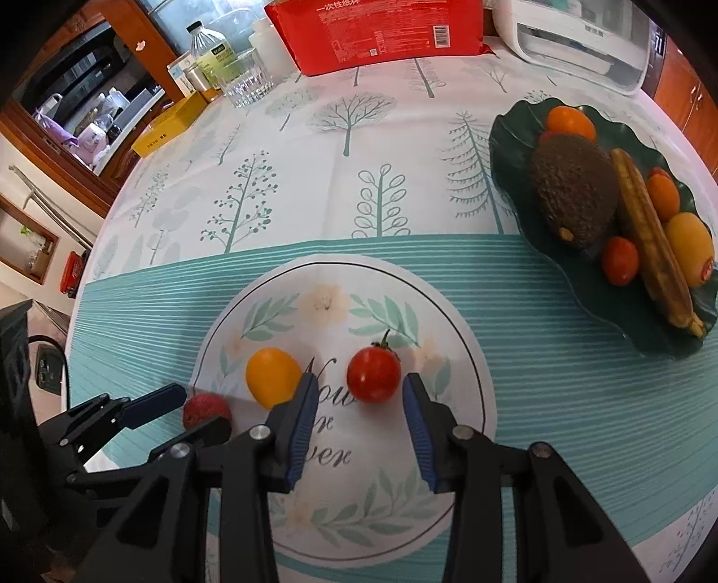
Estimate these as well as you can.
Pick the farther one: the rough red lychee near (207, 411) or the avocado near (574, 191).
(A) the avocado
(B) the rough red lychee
(B)
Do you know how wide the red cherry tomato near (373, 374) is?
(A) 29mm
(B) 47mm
(A)
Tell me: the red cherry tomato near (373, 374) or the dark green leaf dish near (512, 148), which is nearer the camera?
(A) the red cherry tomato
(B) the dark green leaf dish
(A)
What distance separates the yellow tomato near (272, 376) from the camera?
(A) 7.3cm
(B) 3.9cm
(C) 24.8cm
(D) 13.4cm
(D)
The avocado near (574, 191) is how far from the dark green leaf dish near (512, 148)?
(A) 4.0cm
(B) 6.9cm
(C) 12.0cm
(B)
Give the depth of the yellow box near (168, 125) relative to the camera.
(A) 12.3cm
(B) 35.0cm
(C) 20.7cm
(B)
